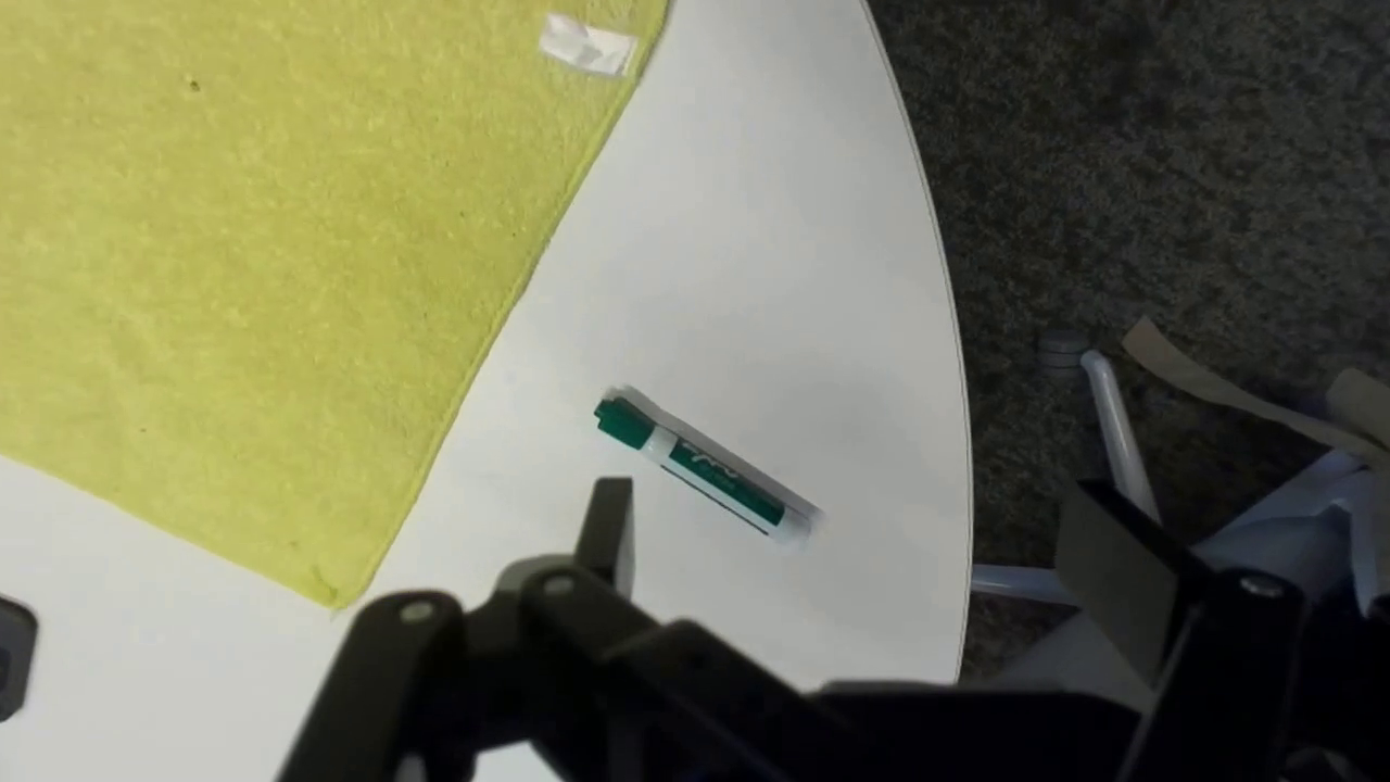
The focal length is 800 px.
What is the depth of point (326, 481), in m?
0.41
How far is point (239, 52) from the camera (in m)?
0.34
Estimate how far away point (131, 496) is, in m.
0.42
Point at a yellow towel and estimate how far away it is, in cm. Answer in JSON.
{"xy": [297, 164], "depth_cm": 35.6}
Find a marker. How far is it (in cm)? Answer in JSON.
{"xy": [624, 421], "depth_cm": 37.5}
